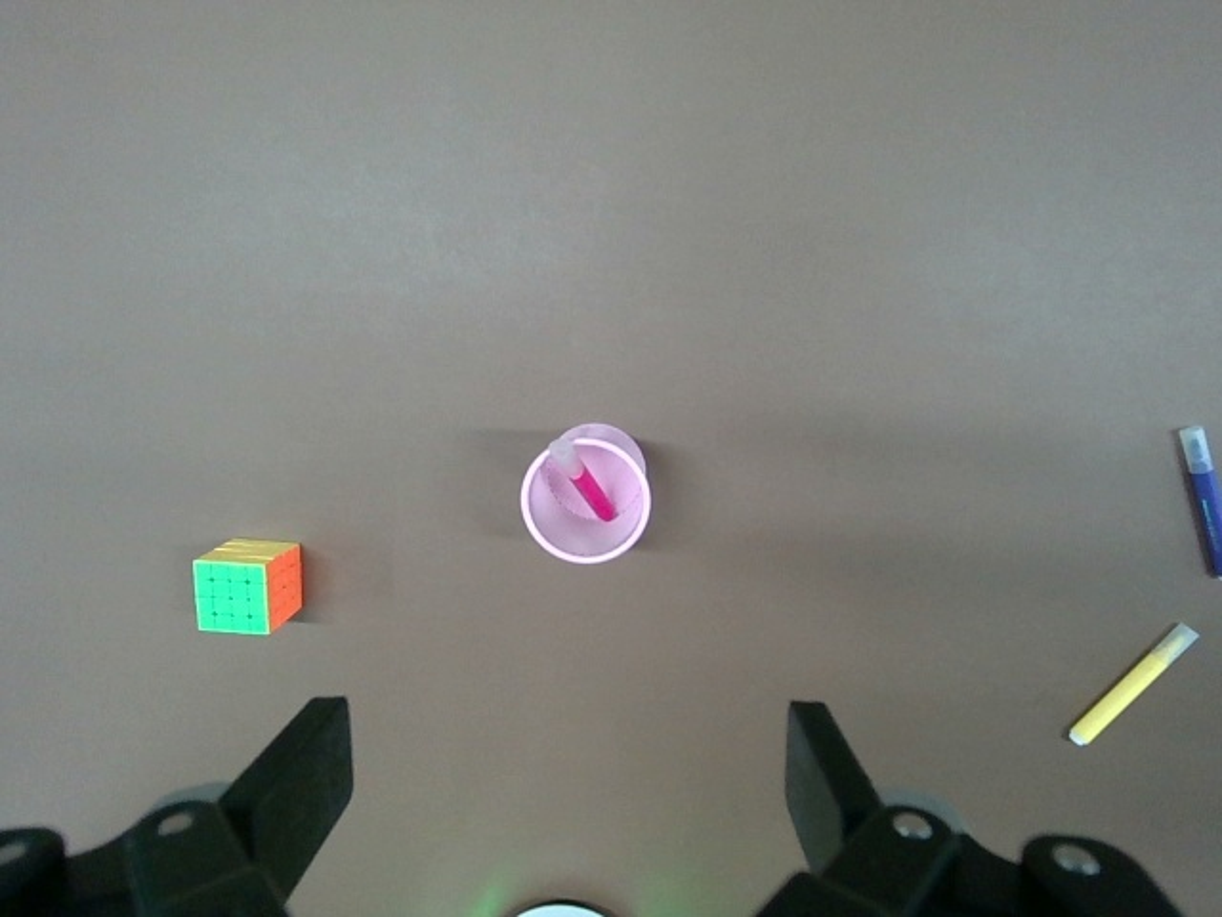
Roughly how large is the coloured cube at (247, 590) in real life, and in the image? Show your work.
Physical span ≈ 7.9 cm
Opposite edges: (247, 539), (247, 633)
Apparent span = 633 - 539 = 94 px
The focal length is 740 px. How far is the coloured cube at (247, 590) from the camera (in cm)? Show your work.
Distance from the camera = focal length × physical span / apparent span = 740 × 7.9 / 94 = 62.2 cm
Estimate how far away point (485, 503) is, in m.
0.621
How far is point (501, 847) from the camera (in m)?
0.683
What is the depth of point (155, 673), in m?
0.667
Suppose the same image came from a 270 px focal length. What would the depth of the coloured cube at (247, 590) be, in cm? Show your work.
Distance from the camera = focal length × physical span / apparent span = 270 × 7.9 / 94 = 22.7 cm
